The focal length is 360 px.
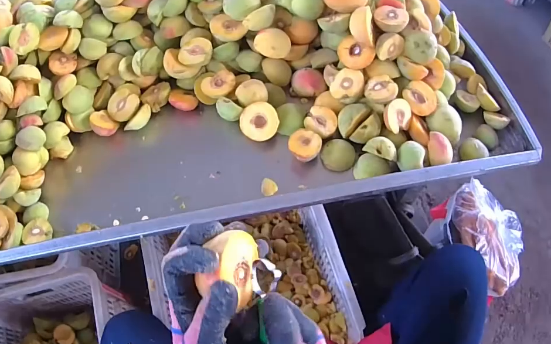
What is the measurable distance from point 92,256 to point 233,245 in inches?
25.14

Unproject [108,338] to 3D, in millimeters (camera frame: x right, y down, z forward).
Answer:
(-265, 261, 484)

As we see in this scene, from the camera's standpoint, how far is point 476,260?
0.41 metres

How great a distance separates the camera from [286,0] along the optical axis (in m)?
0.58

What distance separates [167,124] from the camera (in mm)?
646

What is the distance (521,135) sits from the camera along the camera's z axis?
60.7cm

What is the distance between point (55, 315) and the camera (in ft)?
2.55

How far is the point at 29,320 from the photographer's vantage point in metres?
0.71

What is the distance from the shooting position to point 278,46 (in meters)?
0.59

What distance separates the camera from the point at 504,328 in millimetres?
832

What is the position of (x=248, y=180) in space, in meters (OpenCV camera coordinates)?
(-0.043, 0.013, 0.573)

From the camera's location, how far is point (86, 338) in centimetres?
73.3

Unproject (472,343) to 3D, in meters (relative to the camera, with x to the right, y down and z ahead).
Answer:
(0.266, 0.208, 0.381)
